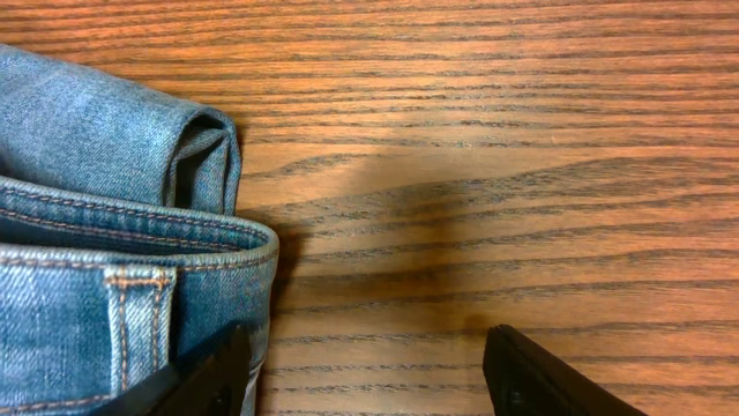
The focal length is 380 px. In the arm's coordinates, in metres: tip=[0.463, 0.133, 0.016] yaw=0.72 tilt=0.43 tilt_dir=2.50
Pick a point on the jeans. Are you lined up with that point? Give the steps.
Jeans: at (132, 270)
Where the gripper would land: (373, 316)
Gap right in the image ~ -0.044 m
Gap up in the image ~ 0.021 m
Image right, in the arm's axes = (cos(yaw), sin(yaw)) = (cos(0.72), sin(0.72)) = (0.752, 0.659)
Image up, in the arm's axes = (-sin(yaw), cos(yaw)) = (-0.659, 0.752)
Move = gap right * image right + gap up * image up = -0.044 * (0.752, 0.659) + 0.021 * (-0.659, 0.752) = (-0.047, -0.013) m
Goal = tip + move = (0.463, 0.133) + (-0.047, -0.013) = (0.416, 0.120) m
Distance to move = sqrt((-0.047)**2 + (-0.013)**2) = 0.049 m
Lined up (within 0.02 m)? 0.049 >= 0.02, so no
